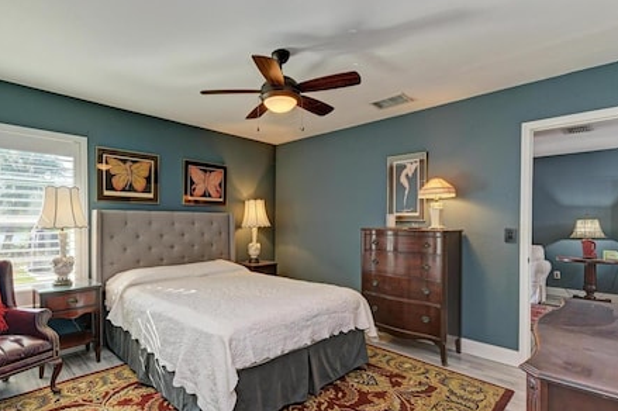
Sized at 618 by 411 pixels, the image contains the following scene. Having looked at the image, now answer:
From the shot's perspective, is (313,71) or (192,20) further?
(313,71)

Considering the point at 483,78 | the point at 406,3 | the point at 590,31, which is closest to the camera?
the point at 406,3

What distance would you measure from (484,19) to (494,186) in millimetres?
1794

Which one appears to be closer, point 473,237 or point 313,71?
point 313,71

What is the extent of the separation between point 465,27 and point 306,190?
3151 millimetres

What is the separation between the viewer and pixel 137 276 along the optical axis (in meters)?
3.29

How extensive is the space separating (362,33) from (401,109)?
1.79 metres

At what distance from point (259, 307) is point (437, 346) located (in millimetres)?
2232

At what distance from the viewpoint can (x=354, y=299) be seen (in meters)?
3.06

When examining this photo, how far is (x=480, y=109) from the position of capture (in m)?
3.82

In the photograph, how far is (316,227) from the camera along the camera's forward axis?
17.0ft

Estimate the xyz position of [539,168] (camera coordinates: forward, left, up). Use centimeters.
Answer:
(722, -418, 67)

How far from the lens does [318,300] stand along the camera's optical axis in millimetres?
2786

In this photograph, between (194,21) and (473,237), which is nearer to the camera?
(194,21)

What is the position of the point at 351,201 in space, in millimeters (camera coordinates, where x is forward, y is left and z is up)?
(4817, -517, 39)

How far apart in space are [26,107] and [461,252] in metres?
4.49

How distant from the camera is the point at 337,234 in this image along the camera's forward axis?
195 inches

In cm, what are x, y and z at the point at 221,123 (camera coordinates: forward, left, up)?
(447, 112, 103)

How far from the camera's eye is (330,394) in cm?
269

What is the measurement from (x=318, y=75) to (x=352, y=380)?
8.37 feet

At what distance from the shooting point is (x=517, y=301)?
354 centimetres

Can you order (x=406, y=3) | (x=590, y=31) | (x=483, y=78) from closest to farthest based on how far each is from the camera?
(x=406, y=3) < (x=590, y=31) < (x=483, y=78)

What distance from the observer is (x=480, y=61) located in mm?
3006
